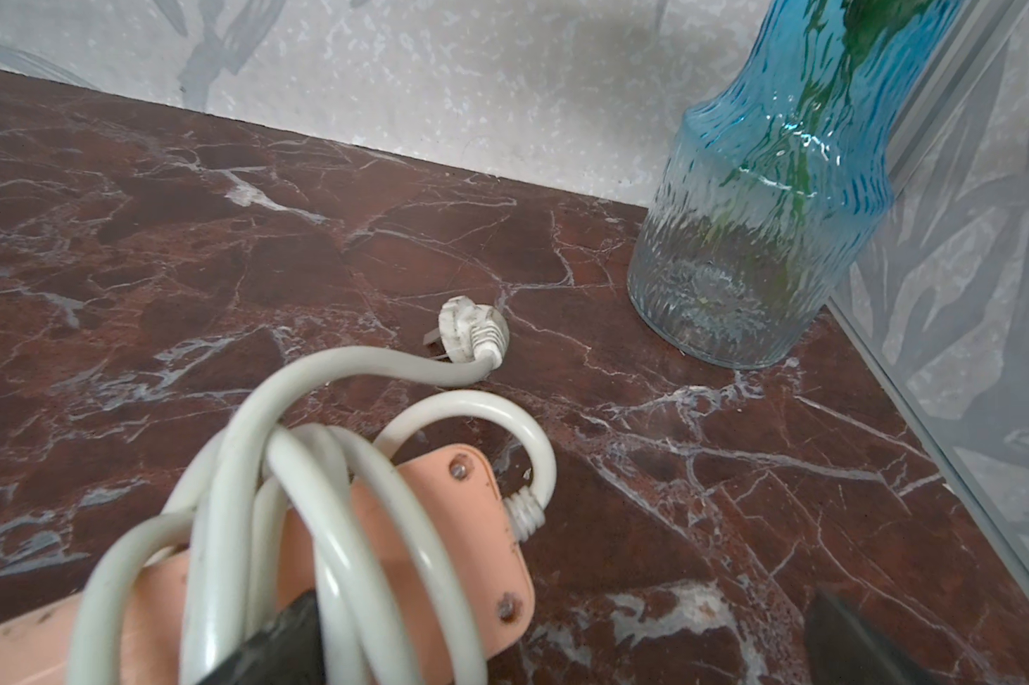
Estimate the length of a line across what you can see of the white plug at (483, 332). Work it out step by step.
True size ≈ 3.3 cm
Opposite edges: (438, 327), (509, 335)
Apparent size = √((509 - 438)² + (335 - 327)²) = 71 px
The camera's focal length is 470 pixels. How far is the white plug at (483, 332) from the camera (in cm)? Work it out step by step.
Depth = focal length × true size / apparent size = 470 × 3.3 / 71 = 21.8 cm
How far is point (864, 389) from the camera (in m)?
0.322
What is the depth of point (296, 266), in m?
0.276
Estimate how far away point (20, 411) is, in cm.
18.2
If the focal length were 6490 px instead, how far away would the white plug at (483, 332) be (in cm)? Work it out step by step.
Depth = focal length × true size / apparent size = 6490 × 3.3 / 71 = 301.6 cm
